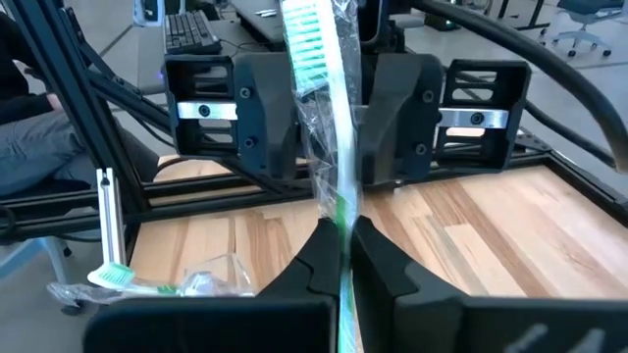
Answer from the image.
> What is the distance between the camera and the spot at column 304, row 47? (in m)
0.10 meters.
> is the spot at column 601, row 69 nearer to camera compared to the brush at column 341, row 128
No.
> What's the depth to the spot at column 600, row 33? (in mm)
4164 millimeters.
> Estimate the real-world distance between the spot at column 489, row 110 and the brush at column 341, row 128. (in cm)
10 centimeters.
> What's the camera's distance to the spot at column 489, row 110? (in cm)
16 centimeters.
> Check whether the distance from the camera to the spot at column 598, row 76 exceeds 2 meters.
Yes.
